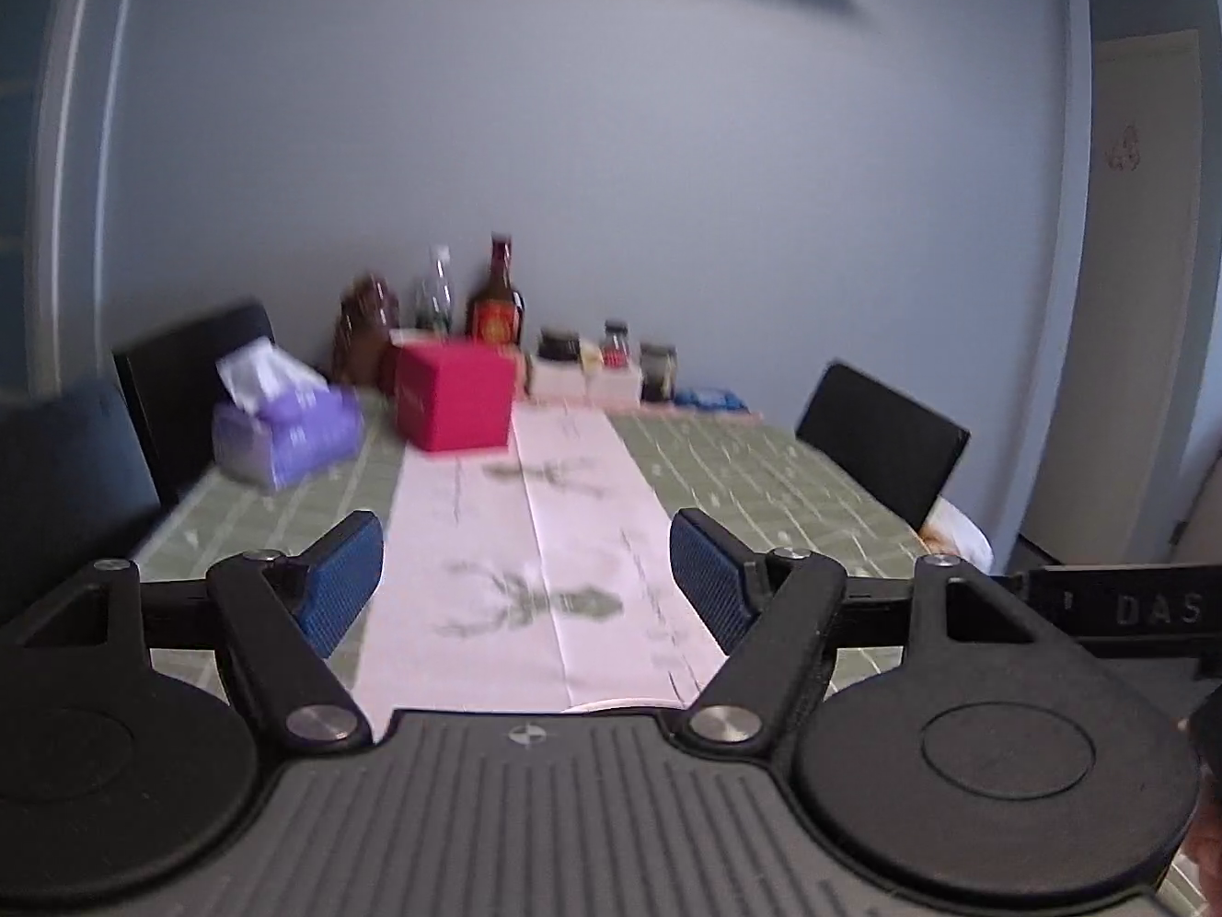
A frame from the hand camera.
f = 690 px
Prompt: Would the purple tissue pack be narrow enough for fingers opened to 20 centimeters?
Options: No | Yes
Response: Yes

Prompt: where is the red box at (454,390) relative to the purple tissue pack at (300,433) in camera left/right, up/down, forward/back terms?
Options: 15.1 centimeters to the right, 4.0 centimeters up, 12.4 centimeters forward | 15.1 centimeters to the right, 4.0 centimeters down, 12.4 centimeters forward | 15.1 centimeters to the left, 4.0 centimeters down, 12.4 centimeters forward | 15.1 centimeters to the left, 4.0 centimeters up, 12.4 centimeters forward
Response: 15.1 centimeters to the right, 4.0 centimeters up, 12.4 centimeters forward

